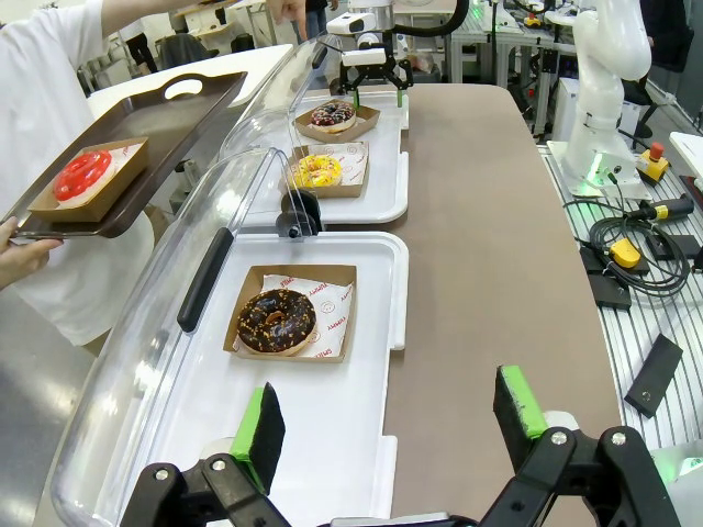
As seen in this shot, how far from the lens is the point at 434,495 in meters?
0.330

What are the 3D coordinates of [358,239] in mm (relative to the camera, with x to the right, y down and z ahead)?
(13, -38, 538)

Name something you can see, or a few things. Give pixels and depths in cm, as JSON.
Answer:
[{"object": "trays", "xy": [331, 440], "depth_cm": 37.6}]

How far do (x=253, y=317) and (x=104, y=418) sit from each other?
0.729ft

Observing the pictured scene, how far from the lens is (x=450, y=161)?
0.683 m

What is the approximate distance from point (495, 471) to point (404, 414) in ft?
0.370

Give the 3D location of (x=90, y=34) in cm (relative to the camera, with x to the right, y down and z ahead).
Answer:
(-45.4, -41.0, 50.3)

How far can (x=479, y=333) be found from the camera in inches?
17.55

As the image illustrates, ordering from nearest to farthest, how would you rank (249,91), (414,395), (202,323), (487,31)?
(414,395), (202,323), (249,91), (487,31)

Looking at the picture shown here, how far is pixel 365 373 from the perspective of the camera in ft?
1.390

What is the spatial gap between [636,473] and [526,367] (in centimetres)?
37.1

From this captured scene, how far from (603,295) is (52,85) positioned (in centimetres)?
100.1

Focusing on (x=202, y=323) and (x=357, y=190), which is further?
(x=357, y=190)

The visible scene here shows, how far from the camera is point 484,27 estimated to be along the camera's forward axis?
197.6cm

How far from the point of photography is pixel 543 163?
25.97 inches

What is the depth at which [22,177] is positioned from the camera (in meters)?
0.443

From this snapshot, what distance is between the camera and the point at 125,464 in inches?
9.08

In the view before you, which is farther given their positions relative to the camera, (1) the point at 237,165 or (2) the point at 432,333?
(2) the point at 432,333
